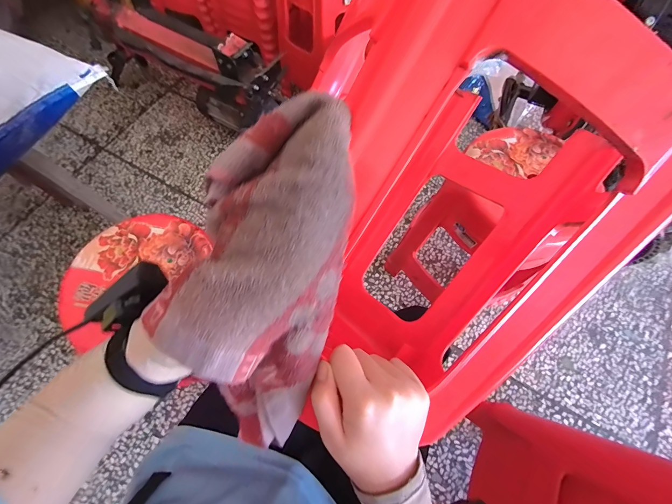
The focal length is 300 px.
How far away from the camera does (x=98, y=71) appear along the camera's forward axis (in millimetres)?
713

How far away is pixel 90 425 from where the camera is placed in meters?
0.24

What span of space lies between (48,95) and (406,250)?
0.95 m

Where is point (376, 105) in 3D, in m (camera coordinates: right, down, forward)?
(0.028, -0.103, 0.213)

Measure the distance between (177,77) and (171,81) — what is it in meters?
0.04

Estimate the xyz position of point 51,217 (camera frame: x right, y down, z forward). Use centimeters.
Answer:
(-114.0, -13.7, 121.3)

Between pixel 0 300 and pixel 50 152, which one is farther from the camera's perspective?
pixel 50 152

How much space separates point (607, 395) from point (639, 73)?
1219 mm

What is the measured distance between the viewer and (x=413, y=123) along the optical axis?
21.4cm

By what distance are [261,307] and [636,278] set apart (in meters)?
1.52

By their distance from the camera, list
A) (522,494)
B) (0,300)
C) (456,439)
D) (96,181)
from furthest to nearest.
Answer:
(96,181)
(0,300)
(456,439)
(522,494)

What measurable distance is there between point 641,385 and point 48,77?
6.161 feet

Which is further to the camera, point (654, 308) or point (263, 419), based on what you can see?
point (654, 308)

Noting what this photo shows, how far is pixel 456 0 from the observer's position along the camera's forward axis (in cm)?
19.3

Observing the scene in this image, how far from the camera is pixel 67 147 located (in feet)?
4.48

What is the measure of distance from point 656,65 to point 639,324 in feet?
4.34

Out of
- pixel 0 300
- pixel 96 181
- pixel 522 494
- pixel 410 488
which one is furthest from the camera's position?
pixel 96 181

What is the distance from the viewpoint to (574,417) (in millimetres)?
964

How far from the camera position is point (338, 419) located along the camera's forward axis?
23.2 centimetres

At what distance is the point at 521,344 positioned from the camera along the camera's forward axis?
0.845ft

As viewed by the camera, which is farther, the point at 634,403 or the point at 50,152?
the point at 50,152

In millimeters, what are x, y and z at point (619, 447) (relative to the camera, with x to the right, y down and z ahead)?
(432, 298, 462)

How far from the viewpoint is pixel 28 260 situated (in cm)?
115.6
